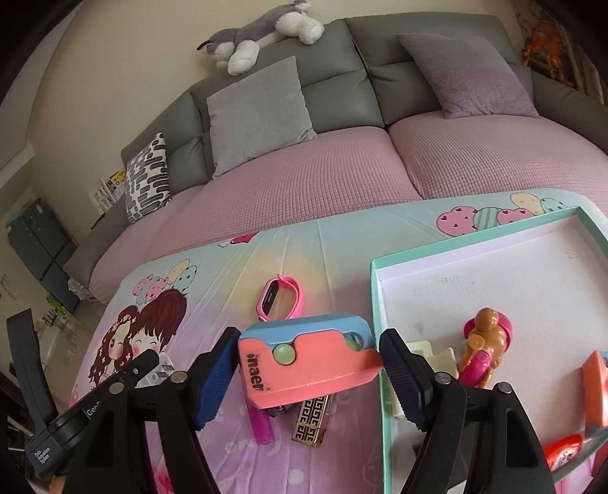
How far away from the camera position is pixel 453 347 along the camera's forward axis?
15.3 centimetres

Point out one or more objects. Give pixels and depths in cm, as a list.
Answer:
- teal tray [374, 304]: 18.1 cm
- gold patterned bar [310, 423]: 14.9 cm
- purple strip [262, 427]: 16.3 cm
- pink watch [279, 298]: 26.6 cm
- pink-and-blue case [307, 360]: 10.0 cm

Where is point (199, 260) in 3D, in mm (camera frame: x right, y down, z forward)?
(-198, -14, 394)

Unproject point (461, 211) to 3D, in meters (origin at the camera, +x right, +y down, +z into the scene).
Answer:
(0.194, -0.072, 0.243)

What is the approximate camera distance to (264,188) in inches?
20.07

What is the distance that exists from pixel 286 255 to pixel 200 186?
0.905 metres

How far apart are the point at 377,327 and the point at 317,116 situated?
78.7 centimetres

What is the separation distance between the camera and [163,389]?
0.065 m

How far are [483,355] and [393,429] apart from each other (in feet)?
0.271

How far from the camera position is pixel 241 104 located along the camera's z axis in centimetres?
66.2

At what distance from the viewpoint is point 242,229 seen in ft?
1.480

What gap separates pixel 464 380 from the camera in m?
0.109

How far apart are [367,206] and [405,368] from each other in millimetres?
328

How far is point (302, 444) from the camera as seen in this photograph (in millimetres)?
150

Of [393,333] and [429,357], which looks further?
[429,357]

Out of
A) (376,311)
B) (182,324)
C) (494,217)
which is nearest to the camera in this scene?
(376,311)

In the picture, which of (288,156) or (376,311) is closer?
(376,311)

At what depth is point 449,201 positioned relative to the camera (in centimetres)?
26.6
